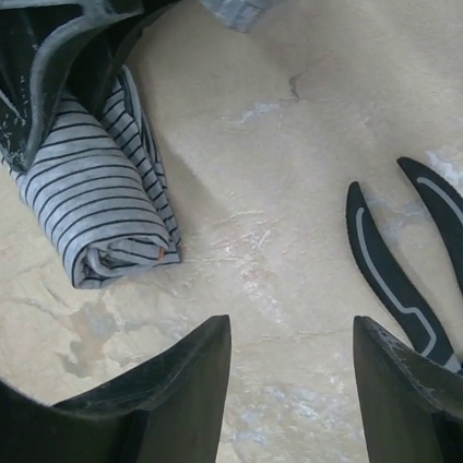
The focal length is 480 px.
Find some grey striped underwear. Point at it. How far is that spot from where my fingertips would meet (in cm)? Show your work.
Where the fingertips would meet: pixel (289, 324), depth ≈ 14.6 cm
Grey striped underwear: pixel (93, 194), depth ≈ 20.7 cm
Ahead = object depth − fingertip depth = 20.7 − 14.6 = 6.1 cm
Right of the fingertips ≈ -8.7 cm
Down from the fingertips ≈ -4.1 cm
Total distance = √(ahead² + right² + down²) = √(6.1² + (-8.7)² + (-4.1)²) = 11.4 cm
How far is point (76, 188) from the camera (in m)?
0.206
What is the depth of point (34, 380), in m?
0.279
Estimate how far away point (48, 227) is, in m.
0.208
